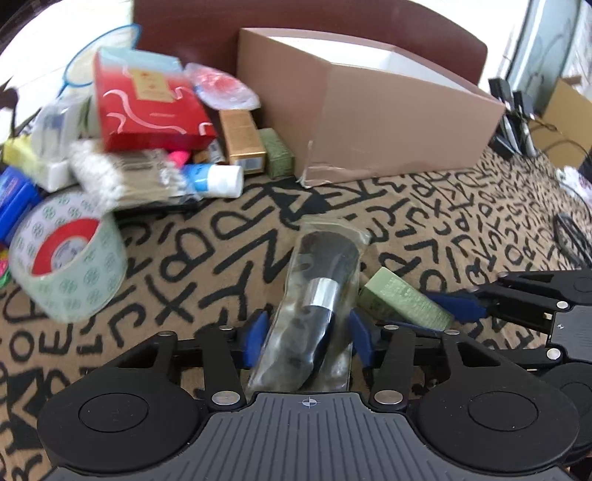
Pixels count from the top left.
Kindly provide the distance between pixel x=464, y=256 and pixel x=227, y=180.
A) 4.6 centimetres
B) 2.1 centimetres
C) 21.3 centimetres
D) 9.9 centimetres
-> C
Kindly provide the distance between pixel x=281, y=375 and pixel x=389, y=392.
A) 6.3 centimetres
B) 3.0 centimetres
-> A
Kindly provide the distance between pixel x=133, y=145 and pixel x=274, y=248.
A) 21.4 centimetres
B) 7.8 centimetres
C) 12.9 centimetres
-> C
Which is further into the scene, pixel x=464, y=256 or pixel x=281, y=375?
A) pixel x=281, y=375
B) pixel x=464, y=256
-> B
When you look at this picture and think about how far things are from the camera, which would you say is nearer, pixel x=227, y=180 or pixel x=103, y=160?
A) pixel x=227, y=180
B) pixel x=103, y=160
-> B
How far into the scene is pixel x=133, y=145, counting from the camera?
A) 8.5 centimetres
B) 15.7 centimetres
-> B
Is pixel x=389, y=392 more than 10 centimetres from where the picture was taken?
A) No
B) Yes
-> A
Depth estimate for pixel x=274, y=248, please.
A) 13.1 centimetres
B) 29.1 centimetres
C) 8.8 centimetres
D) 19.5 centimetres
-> D
